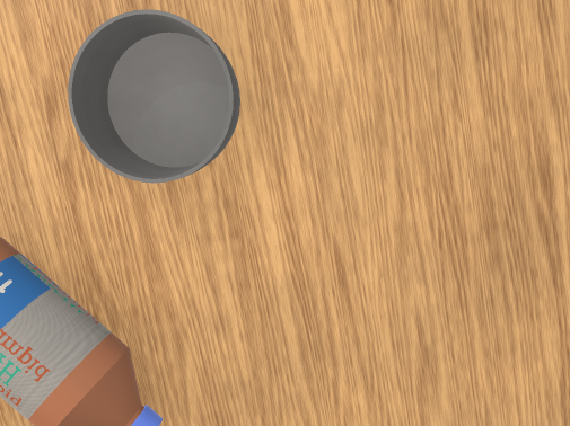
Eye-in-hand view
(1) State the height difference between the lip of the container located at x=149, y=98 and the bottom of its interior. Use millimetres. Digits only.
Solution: 39
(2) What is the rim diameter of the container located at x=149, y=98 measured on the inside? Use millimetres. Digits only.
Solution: 83
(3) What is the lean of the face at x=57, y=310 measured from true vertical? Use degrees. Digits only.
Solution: 16
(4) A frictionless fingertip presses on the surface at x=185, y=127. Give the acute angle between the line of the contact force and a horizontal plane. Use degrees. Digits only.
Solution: 90
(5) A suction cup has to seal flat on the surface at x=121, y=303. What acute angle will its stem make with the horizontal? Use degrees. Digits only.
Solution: 90
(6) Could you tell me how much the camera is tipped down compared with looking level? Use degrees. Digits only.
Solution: 80
